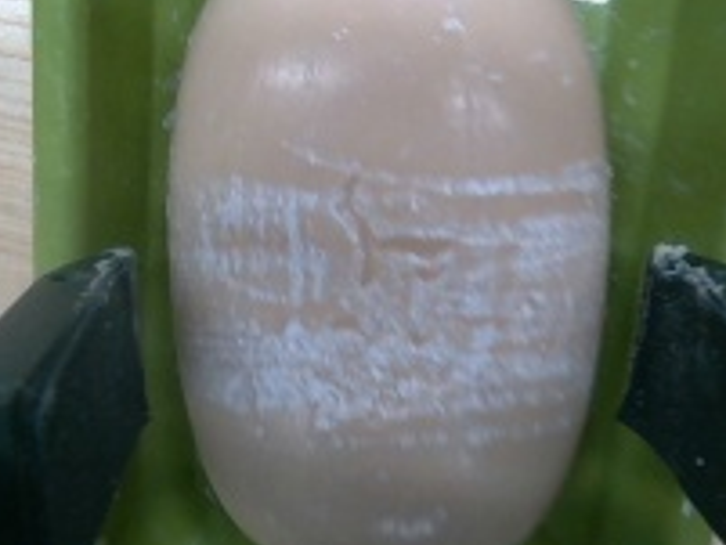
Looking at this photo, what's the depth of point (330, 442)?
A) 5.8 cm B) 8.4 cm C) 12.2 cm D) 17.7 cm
B
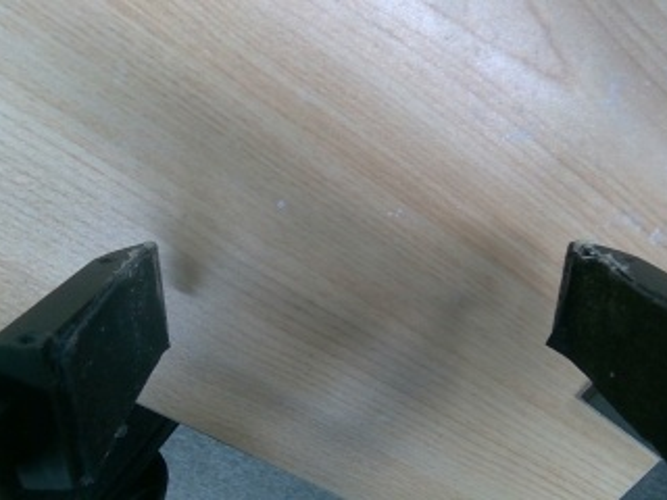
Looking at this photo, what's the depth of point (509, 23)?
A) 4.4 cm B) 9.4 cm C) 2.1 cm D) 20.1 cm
B
